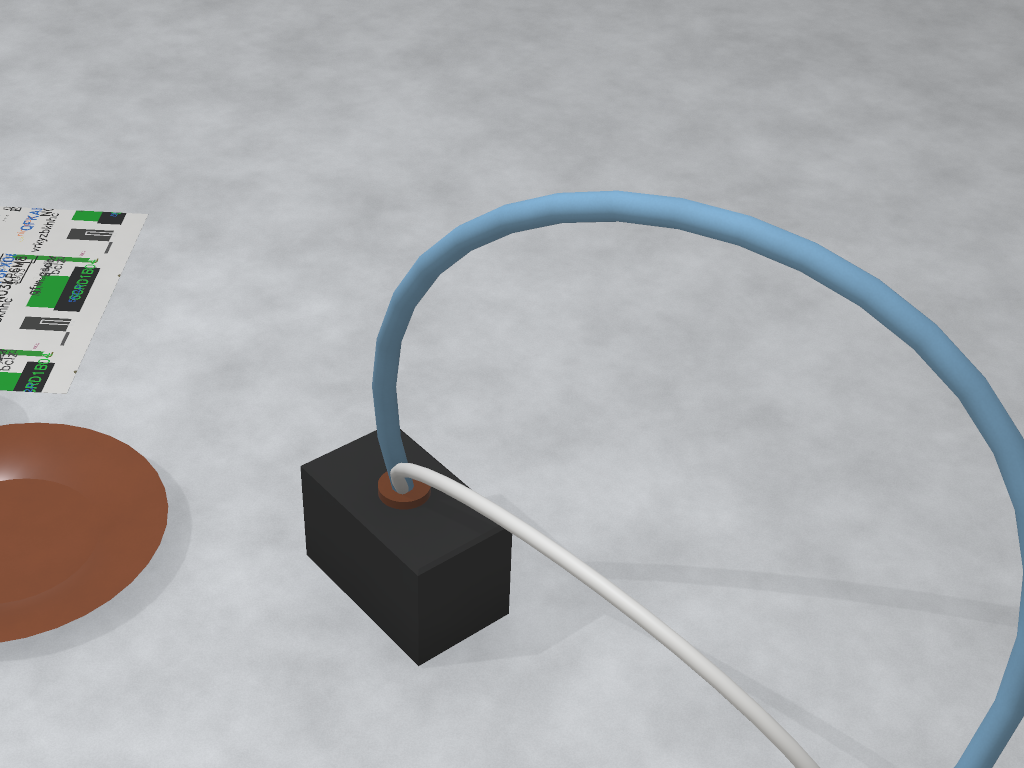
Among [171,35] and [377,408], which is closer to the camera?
[377,408]

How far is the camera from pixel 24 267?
103.9 centimetres

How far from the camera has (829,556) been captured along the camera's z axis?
0.84m

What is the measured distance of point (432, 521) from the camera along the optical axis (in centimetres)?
75.4

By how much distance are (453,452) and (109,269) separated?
30.2 cm

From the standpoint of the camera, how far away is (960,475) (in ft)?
2.95

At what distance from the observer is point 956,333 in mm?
1012

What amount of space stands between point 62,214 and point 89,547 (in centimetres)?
35.6

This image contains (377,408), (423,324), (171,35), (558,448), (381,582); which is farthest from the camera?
(171,35)

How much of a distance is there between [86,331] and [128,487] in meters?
0.17

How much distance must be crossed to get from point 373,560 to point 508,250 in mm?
370

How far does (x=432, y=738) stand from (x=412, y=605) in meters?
0.06

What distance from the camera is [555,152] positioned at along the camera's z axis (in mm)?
1189

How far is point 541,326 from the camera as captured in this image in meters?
1.00

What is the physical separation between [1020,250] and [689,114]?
0.962 ft

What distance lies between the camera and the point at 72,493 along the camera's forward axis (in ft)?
2.81

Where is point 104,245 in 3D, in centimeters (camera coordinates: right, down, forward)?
(-28.4, -9.6, 106.4)

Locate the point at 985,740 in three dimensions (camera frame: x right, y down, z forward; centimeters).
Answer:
(17.0, 12.8, 54.9)

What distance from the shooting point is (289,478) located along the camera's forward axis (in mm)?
878

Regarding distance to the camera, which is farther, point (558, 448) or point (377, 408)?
point (558, 448)

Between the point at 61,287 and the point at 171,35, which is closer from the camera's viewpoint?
the point at 61,287

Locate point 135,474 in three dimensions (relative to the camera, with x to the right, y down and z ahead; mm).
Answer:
(-211, 51, 857)

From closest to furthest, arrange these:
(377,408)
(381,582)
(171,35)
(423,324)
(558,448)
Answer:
(377,408), (381,582), (558,448), (423,324), (171,35)
